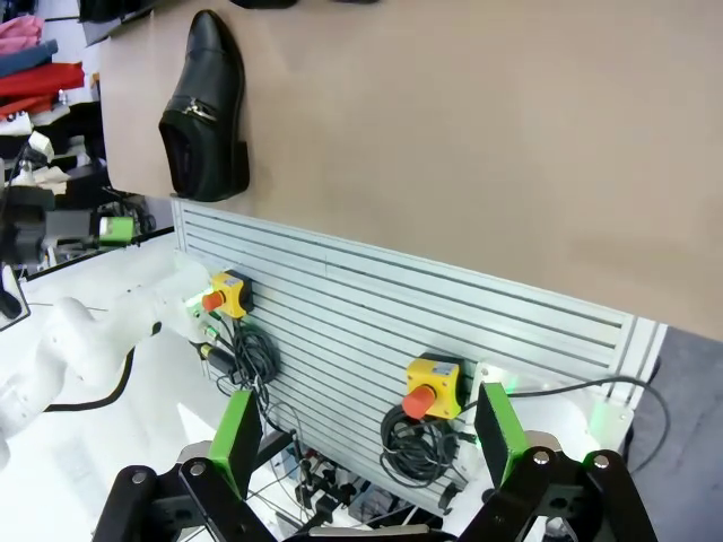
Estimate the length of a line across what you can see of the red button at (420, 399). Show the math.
Actual span ≈ 5.1 cm
Endpoints: (406, 414), (432, 389)
Span in the image = √((432 - 406)² + (414 - 389)²) = 36 px
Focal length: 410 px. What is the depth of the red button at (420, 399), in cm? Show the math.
Depth = focal length × actual span / span in the image = 410 × 5.1 / 36 = 58.1 cm
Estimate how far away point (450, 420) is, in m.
0.64
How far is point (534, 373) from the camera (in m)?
0.53
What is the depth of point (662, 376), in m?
1.05
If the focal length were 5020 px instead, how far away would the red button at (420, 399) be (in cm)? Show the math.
Depth = focal length × actual span / span in the image = 5020 × 5.1 / 36 = 711.2 cm
